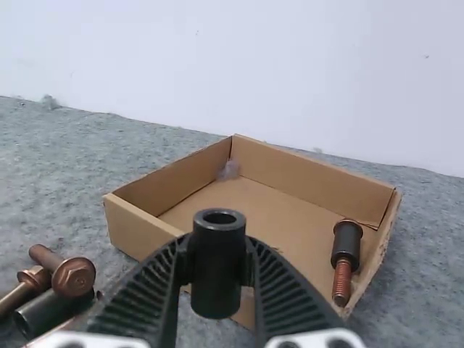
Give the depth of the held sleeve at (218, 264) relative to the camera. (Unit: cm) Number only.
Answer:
11.3
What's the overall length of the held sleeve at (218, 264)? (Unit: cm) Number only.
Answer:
3.9
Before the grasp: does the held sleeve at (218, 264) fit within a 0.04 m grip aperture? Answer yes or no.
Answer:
yes
